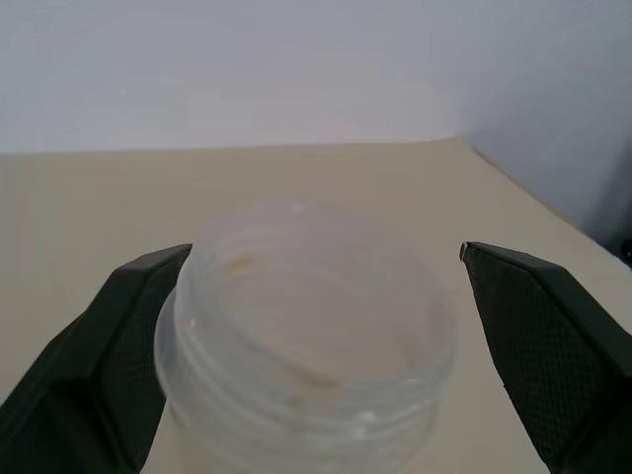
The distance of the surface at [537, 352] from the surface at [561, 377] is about 0.6 centimeters.
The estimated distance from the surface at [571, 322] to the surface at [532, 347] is 1.1 centimeters.
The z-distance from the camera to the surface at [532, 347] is 7.3 centimeters.
